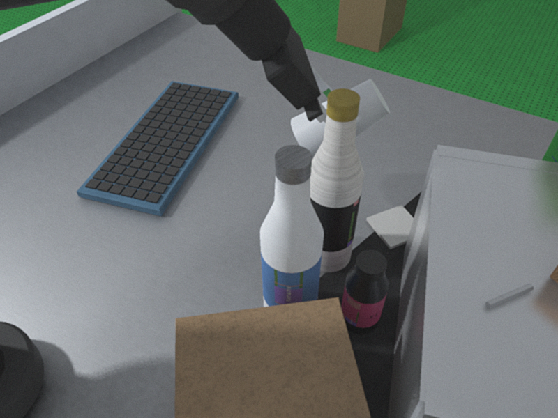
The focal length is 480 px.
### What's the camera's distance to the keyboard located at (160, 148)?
Roughly 28.7 inches.

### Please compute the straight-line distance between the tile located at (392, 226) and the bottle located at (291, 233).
Roughly 10.1 inches.

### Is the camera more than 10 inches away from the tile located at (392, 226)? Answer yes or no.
Yes.

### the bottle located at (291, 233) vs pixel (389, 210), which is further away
Pixel (389, 210).

